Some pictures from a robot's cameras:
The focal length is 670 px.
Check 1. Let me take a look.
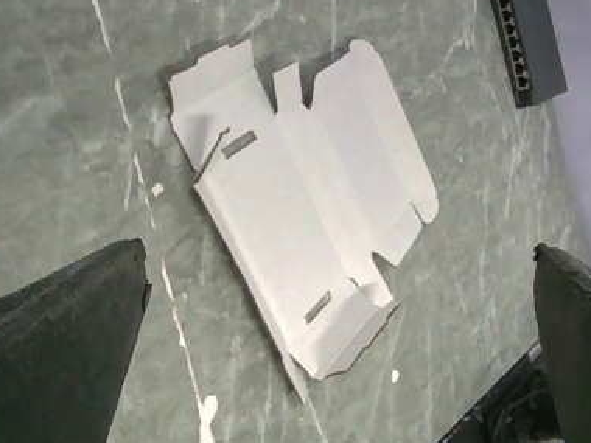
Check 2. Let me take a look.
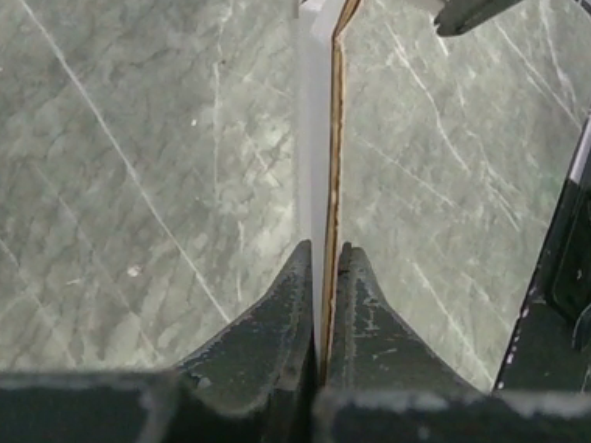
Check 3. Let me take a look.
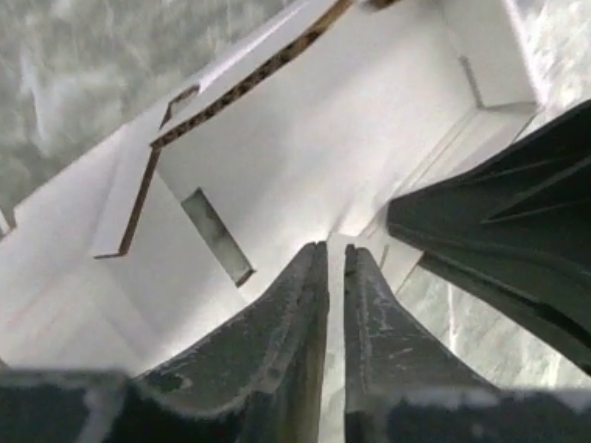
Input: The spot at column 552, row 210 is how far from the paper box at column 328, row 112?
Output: roughly 7.3 cm
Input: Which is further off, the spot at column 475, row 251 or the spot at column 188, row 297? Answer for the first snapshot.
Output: the spot at column 475, row 251
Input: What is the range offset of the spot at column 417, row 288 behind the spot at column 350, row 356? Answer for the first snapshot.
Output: roughly 7.4 cm
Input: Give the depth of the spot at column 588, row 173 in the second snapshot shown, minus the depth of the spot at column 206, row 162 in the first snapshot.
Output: 13.4 cm
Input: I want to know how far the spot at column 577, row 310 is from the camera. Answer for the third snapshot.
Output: roughly 14.7 cm
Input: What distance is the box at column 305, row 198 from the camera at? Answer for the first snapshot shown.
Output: roughly 45.8 cm
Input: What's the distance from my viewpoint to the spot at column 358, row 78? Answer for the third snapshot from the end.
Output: roughly 51.1 cm
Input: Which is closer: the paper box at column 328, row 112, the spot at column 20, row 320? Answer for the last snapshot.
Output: the spot at column 20, row 320
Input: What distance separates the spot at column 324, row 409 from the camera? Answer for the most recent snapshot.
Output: roughly 21.2 cm
